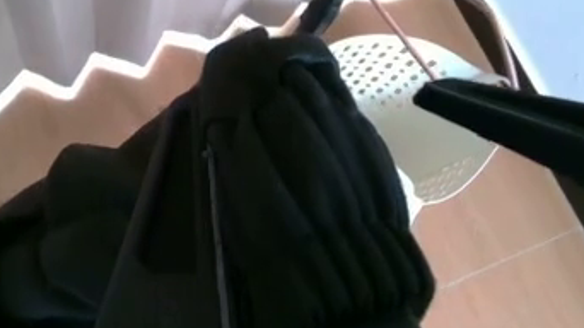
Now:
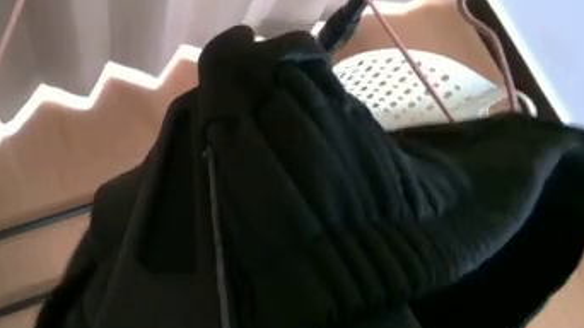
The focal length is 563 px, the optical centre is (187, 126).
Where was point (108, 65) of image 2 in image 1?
[93, 56]
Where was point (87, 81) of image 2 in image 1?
[70, 70]
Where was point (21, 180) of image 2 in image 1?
[2, 167]
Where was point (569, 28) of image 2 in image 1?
[555, 13]
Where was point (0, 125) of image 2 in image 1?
out of view
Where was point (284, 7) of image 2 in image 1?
out of view
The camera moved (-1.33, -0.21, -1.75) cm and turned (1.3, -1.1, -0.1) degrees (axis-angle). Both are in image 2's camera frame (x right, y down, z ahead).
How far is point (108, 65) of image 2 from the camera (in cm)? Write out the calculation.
Same point in image 1: (93, 56)
Lens distortion: small
With the camera's turn undone = (93, 56) rotated by (-1.3, 1.1, 0.1) degrees = (104, 69)
Parallax in x = 104 - 108 = -4 px, too small to triangulate
Estimated depth ≈ 142.6 cm
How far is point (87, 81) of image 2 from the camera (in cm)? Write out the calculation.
Same point in image 1: (70, 70)
Lens distortion: small
With the camera's turn undone = (70, 70) rotated by (-1.3, 1.1, 0.1) degrees = (82, 83)
Parallax in x = 82 - 87 = -5 px, too small to triangulate
Estimated depth ≈ 140.0 cm
